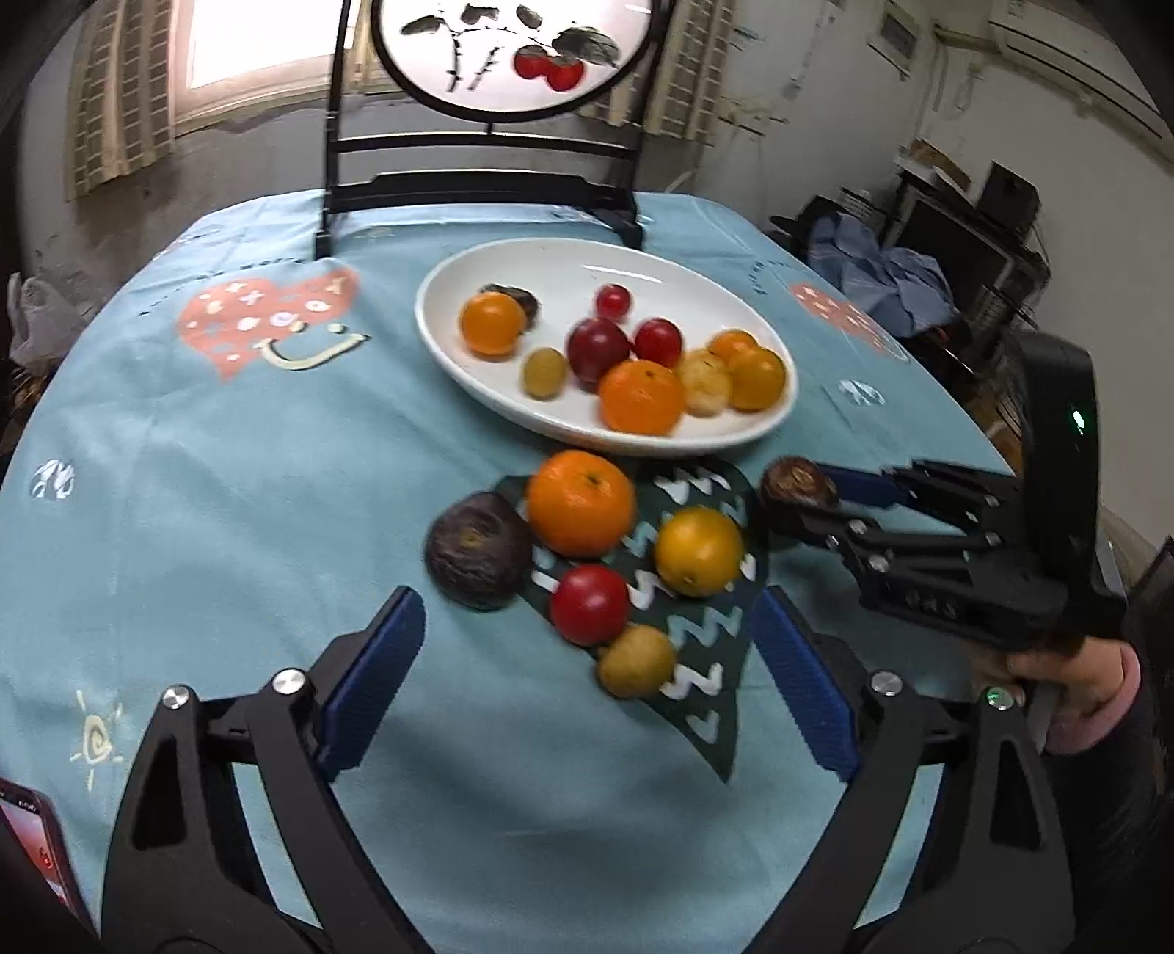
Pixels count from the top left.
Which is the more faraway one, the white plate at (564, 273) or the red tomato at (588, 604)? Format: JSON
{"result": "white plate"}
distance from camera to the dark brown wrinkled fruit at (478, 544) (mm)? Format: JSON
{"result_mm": 167}
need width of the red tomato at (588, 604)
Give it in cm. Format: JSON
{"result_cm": 2.9}
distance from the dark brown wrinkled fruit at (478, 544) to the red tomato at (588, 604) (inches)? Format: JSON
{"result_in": 1.9}
